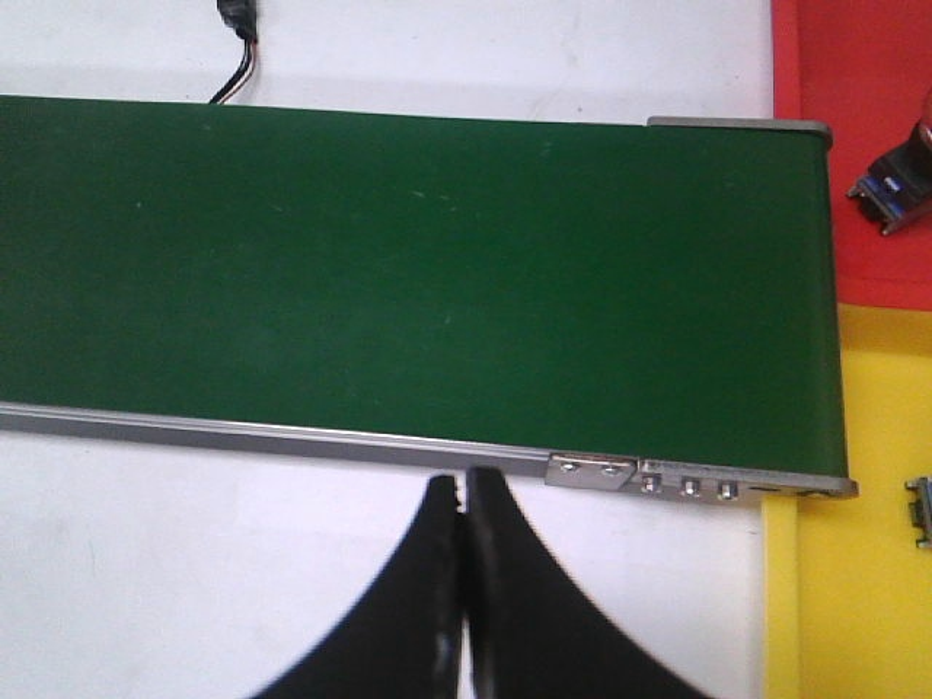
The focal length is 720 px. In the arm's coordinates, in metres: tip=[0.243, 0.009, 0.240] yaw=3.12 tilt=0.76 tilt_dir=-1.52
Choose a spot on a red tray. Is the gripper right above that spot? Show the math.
Red tray: at (852, 61)
Spot straight below the gripper: (512, 588)
Gap right in the image ~ 0.203 m
Gap up in the image ~ 0.280 m
Image right, in the arm's axes = (cos(yaw), sin(yaw)) = (cos(3.12), sin(3.12)) = (-1.000, 0.022)
Image up, in the arm's axes = (-sin(yaw), cos(yaw)) = (-0.022, -1.000)
Move = gap right * image right + gap up * image up = 0.203 * (-1.000, 0.022) + 0.280 * (-0.022, -1.000) = (-0.209, -0.276) m
New position = tip + move = (0.243, 0.009) + (-0.209, -0.276) = (0.034, -0.267) m
Length of the move = sqrt((-0.209)**2 + (-0.276)**2) = 0.346 m
Lined up (within 0.02 m)? 0.346 >= 0.02, so no
